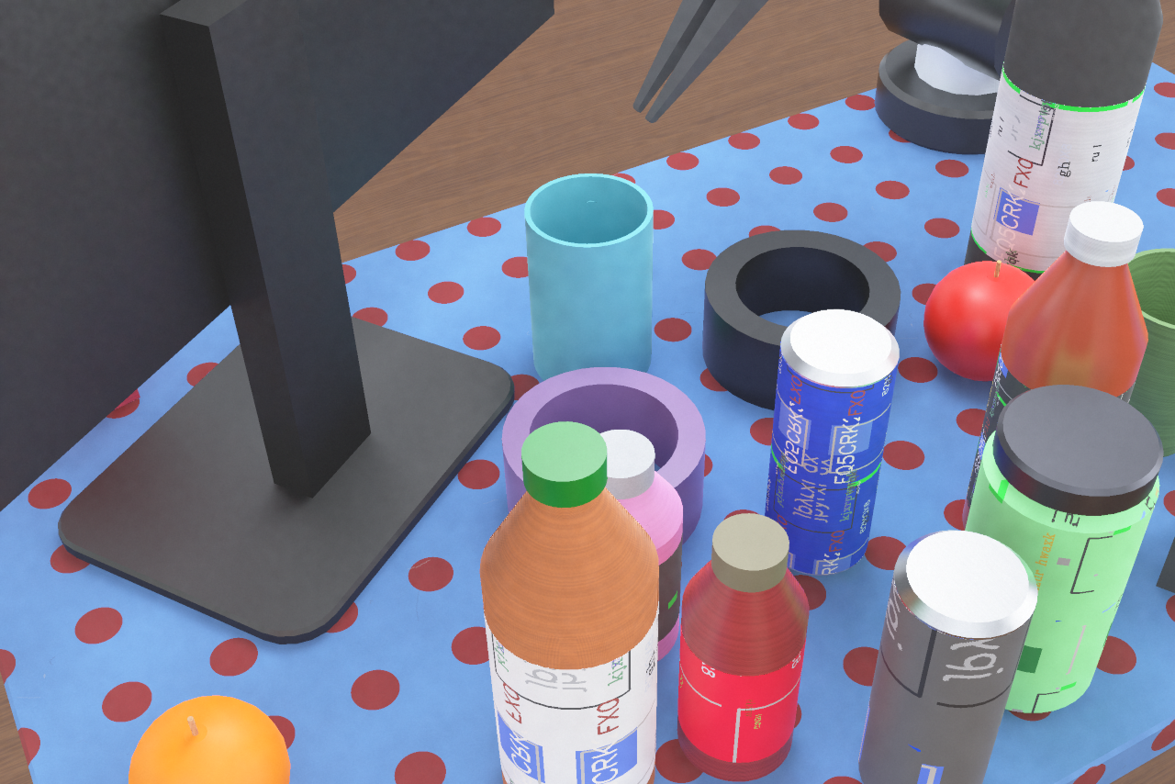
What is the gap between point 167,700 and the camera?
654 mm

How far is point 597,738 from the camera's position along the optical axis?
548 millimetres

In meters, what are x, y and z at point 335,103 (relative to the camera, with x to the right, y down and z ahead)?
(-0.125, -0.143, 0.694)

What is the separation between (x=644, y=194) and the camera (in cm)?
77.0

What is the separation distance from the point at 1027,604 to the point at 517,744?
0.678 ft

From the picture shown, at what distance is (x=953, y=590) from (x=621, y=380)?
0.263 metres

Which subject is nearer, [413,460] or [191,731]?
[191,731]

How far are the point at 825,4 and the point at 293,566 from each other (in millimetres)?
2346

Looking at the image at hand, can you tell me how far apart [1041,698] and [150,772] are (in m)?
0.383

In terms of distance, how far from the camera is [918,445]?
769mm

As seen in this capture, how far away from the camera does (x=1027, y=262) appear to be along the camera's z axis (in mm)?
814

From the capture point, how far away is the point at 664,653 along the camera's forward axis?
66.5cm

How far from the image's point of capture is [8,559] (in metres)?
0.721

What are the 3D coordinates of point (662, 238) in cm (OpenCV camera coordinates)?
(4.9, -10.1, 91.8)

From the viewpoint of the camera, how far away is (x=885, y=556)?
2.330 feet

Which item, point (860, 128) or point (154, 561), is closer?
point (154, 561)

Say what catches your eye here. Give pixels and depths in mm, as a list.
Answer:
- monitor (198,220): 626 mm
- can (830,436): 633 mm

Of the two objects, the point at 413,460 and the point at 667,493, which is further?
the point at 413,460
